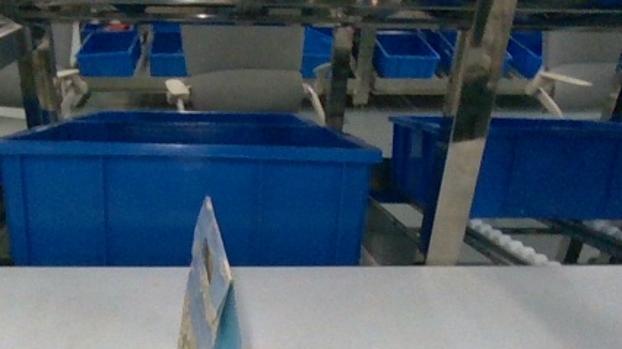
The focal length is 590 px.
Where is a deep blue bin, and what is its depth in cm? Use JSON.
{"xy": [100, 193], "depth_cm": 69.9}
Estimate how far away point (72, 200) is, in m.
0.703
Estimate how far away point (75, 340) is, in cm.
54.4
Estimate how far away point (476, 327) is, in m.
0.576
